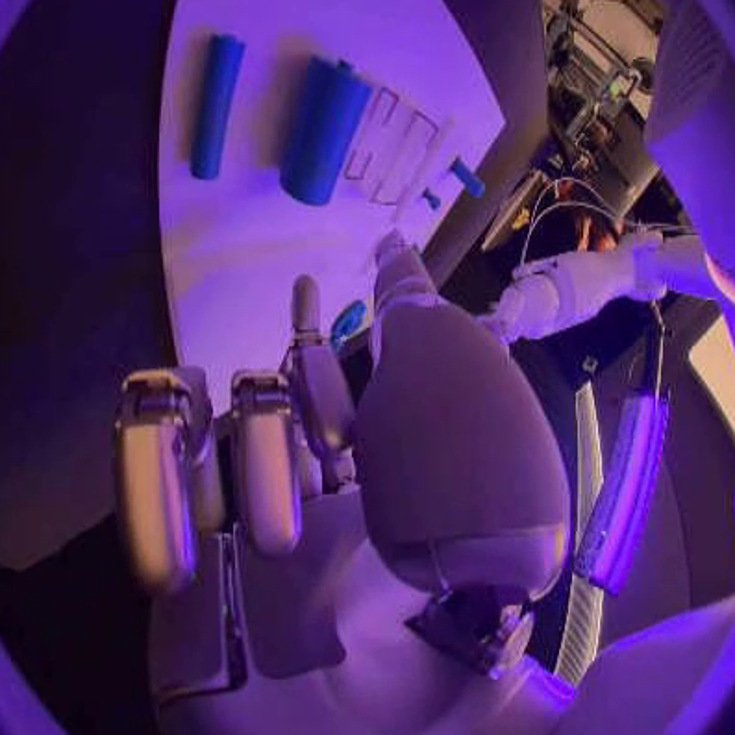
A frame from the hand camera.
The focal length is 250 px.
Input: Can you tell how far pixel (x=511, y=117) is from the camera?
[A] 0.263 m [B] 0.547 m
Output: A
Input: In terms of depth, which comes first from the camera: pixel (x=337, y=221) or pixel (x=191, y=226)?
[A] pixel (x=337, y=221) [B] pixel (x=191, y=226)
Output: B
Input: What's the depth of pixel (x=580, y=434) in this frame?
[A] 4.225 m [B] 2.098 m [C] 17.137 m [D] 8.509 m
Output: B
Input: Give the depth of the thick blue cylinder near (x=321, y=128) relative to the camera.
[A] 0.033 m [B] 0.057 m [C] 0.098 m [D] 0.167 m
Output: C
